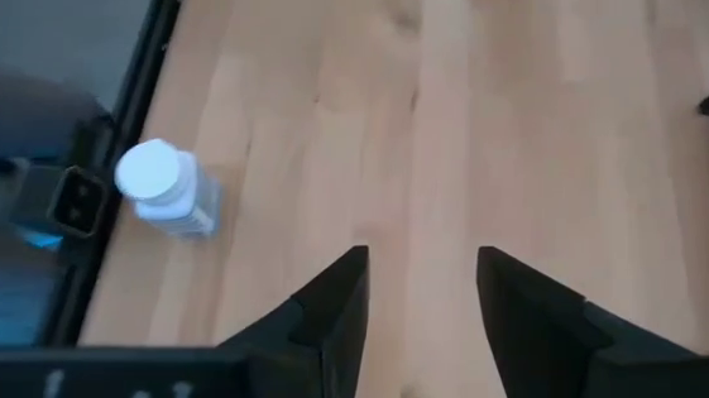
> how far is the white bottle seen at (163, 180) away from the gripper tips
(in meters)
The white bottle seen at (163, 180) is 0.212 meters away.
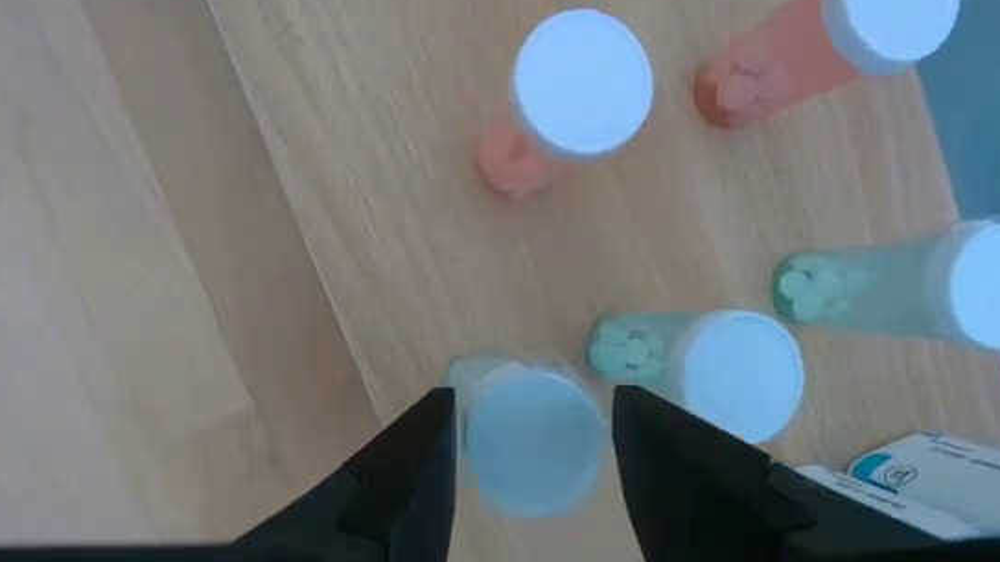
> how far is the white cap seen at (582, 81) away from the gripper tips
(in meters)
The white cap seen at (582, 81) is 0.063 meters away.
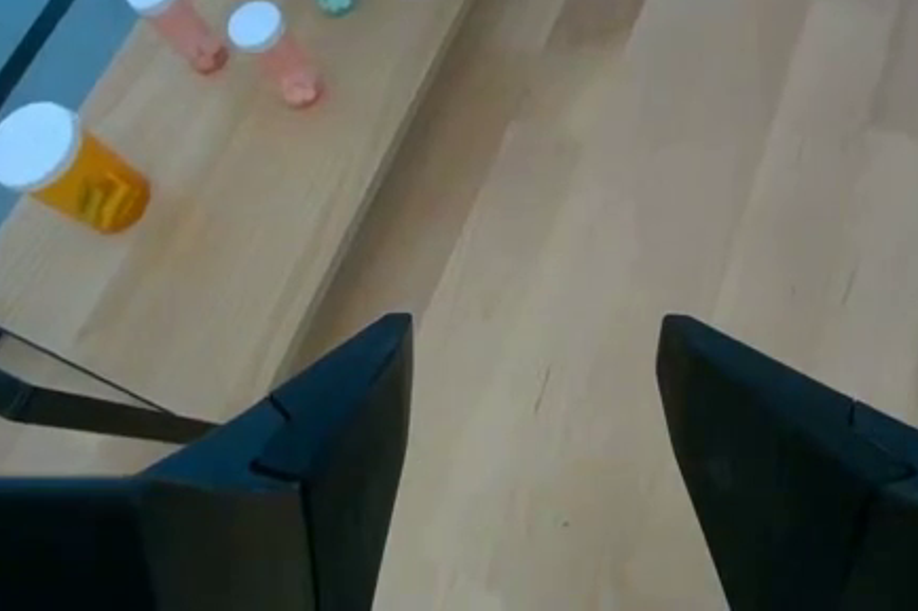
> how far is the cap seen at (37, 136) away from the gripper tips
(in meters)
The cap seen at (37, 136) is 0.308 meters away.
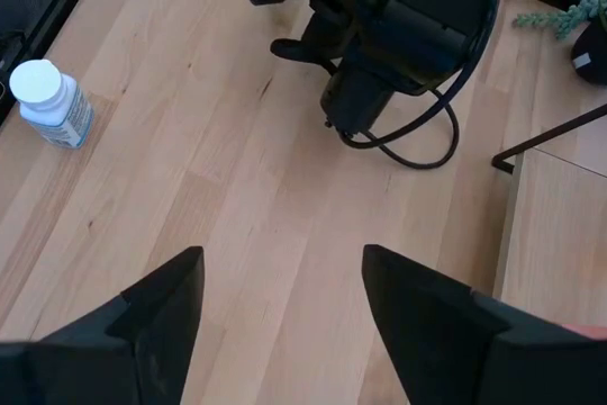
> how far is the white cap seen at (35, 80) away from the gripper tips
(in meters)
The white cap seen at (35, 80) is 0.292 meters away.
